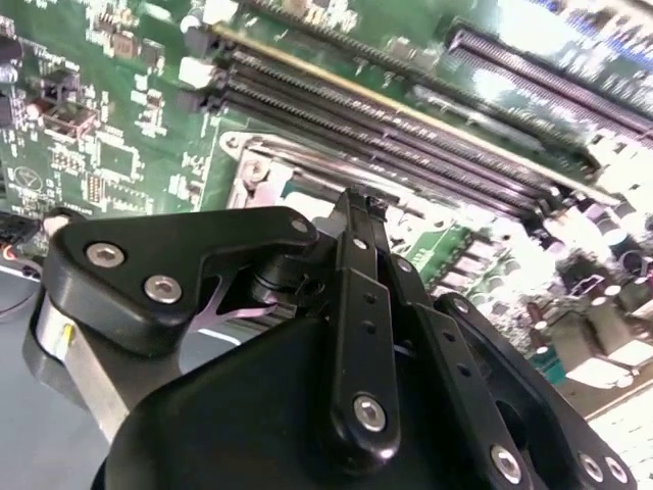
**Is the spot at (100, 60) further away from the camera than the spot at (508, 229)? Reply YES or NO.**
NO

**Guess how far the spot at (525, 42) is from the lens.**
roughly 12.9 cm

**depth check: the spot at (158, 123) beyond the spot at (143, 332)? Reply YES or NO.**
YES

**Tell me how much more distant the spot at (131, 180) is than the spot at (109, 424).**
roughly 11.4 cm

